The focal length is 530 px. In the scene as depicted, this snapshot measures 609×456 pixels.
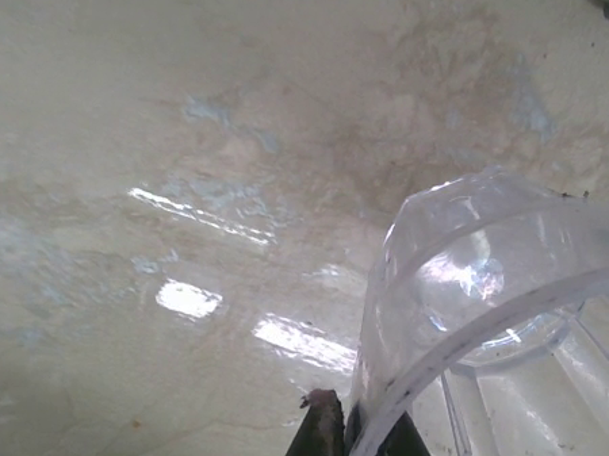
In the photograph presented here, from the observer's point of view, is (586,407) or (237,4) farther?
(586,407)

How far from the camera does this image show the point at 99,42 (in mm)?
199

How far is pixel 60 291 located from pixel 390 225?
0.443 ft

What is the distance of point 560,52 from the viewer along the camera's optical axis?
0.191 meters

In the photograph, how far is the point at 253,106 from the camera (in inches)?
7.91

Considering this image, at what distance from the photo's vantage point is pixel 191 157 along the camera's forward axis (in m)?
0.206

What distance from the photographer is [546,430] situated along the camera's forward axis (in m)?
0.220

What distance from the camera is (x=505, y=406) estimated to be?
0.723 ft

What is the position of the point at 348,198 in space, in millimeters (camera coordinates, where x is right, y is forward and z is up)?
(17, 206, 12)

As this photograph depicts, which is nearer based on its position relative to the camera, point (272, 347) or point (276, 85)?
point (276, 85)

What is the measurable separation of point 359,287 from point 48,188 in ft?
0.417

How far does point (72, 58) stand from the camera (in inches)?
7.92

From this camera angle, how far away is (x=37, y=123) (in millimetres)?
206

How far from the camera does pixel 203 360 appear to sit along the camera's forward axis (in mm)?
222

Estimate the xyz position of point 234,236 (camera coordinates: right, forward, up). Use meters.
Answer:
(-0.027, 0.211, -0.003)

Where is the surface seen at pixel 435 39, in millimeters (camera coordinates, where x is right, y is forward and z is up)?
(48, 193, 70)

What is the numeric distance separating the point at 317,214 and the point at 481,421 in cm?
11.4

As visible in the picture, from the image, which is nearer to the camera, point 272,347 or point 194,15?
point 194,15

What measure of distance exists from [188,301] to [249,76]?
92mm

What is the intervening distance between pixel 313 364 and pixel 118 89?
0.132 m

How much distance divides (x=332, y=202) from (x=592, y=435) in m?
0.154
